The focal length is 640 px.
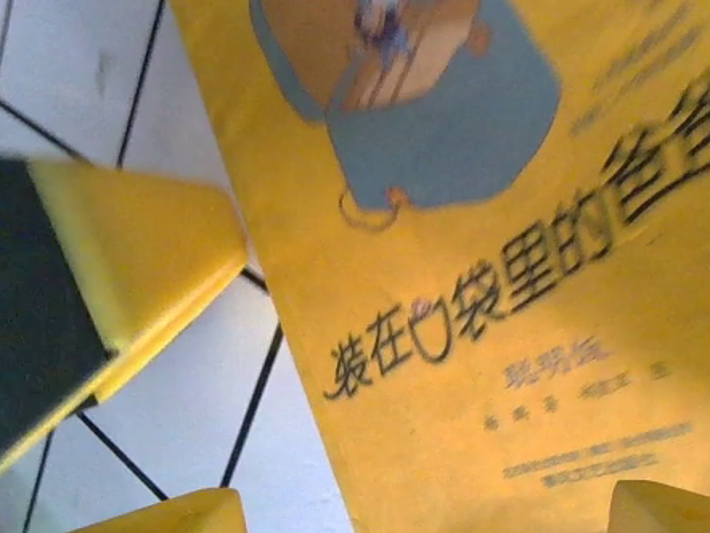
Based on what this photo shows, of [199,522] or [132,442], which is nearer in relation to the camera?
[199,522]

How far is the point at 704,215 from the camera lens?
116 mm

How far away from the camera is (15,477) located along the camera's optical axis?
312mm

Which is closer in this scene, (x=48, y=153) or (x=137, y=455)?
(x=137, y=455)

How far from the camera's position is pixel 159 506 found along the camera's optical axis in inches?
3.41

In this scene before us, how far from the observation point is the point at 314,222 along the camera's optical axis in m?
0.181

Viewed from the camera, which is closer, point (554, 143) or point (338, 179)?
point (554, 143)

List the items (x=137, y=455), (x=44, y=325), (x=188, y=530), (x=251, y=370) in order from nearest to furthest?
1. (x=188, y=530)
2. (x=44, y=325)
3. (x=251, y=370)
4. (x=137, y=455)

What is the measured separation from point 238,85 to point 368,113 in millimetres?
50

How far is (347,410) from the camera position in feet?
0.579

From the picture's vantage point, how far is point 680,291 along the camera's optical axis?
0.120 meters

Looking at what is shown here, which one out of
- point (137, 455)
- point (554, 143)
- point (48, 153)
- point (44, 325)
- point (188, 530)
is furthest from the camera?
point (48, 153)

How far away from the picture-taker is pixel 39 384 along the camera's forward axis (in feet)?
0.340

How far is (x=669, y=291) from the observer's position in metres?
0.121

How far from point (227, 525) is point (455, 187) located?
3.73 inches

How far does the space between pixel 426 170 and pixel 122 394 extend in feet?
0.553

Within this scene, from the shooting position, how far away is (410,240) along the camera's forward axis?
0.529 ft

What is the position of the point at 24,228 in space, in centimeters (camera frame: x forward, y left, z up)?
(10.4, 5.2, 0.6)

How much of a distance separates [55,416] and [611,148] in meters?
0.114

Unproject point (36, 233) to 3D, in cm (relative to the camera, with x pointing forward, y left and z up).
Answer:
(10.5, 5.0, 0.5)

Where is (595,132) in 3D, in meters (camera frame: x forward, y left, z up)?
(0.130, -0.050, 0.028)

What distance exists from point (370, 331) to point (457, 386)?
1.13 inches

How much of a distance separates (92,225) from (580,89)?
99 millimetres
